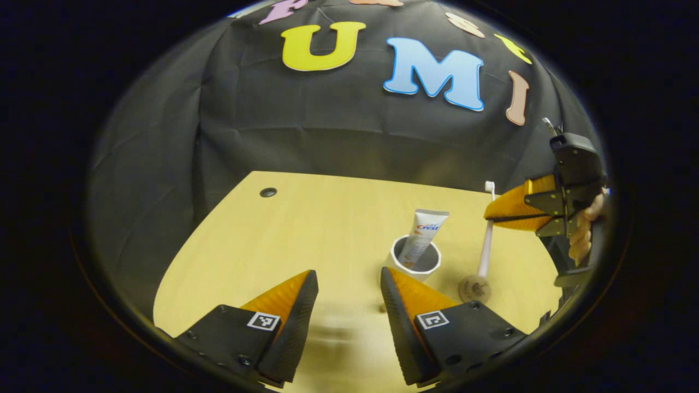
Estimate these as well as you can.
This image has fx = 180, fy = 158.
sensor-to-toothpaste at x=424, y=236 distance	244 mm
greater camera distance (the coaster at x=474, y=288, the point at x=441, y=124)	the point at x=441, y=124
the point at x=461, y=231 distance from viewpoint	455 mm
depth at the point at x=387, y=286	115 mm
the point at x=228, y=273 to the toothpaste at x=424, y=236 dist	399 mm
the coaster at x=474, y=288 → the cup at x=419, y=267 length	176 mm
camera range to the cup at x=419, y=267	296 mm
